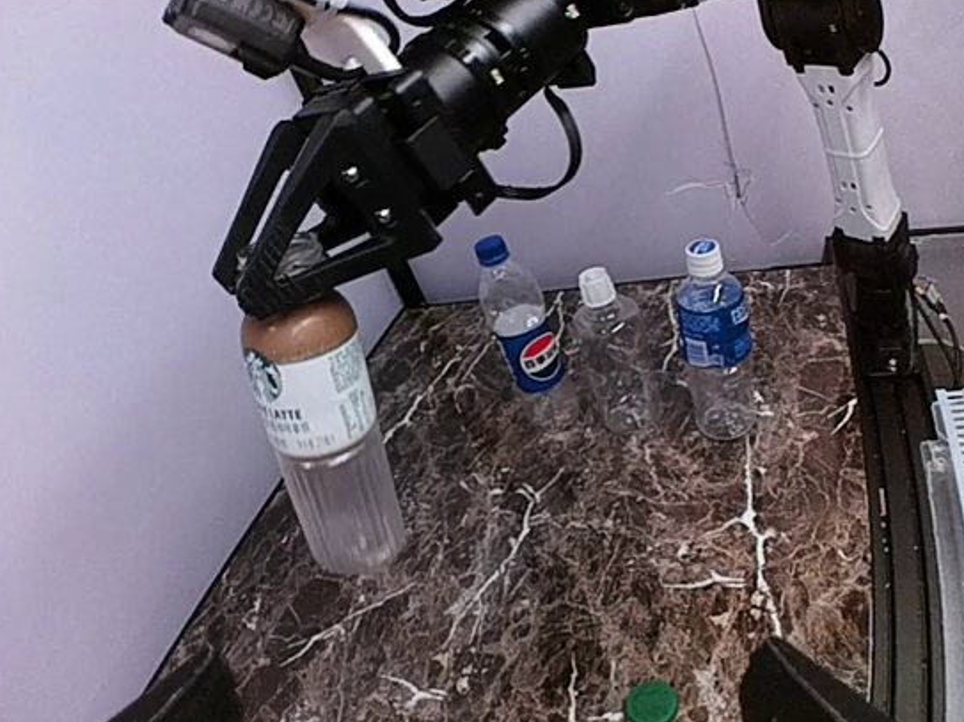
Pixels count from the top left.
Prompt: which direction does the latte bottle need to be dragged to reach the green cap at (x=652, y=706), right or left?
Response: right

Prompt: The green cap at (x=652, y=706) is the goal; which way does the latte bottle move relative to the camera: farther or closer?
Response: farther

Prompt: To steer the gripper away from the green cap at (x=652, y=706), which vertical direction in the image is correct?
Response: up

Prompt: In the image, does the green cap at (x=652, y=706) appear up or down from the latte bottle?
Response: down

